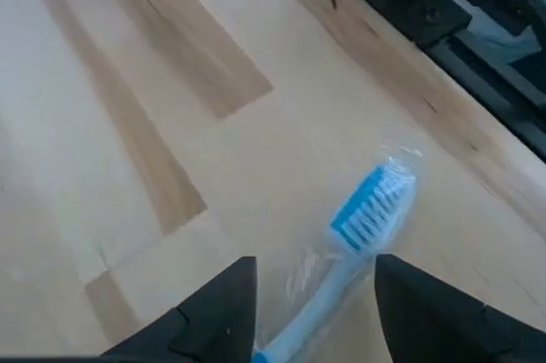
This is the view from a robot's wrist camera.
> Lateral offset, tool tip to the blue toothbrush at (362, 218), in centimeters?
1.2 right
